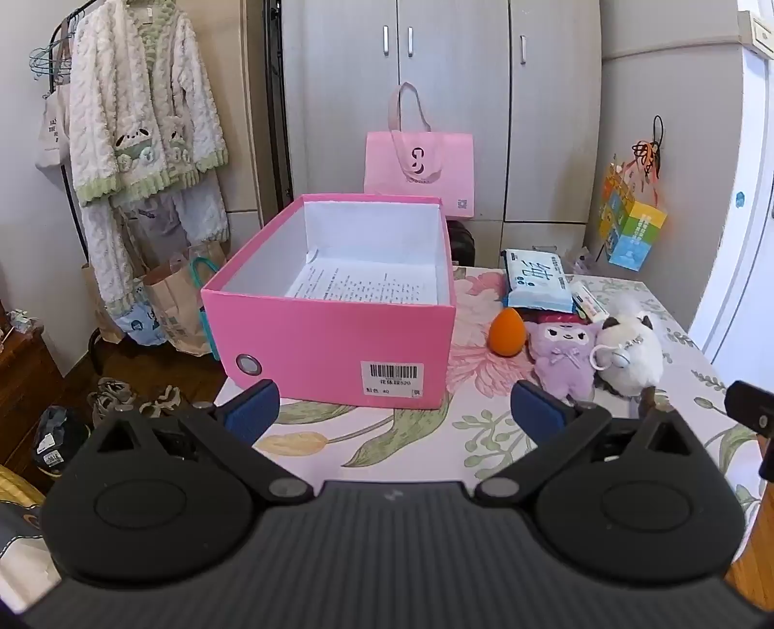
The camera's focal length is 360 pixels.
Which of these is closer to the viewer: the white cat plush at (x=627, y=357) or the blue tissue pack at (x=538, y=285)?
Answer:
The white cat plush
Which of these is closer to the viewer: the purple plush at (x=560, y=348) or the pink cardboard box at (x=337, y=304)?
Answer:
The pink cardboard box
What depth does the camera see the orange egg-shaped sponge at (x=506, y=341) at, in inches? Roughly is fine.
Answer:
14 inches
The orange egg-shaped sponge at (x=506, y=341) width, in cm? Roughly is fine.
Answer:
4 centimetres
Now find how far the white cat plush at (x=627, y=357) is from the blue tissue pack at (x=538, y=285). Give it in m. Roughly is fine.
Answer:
0.14 metres
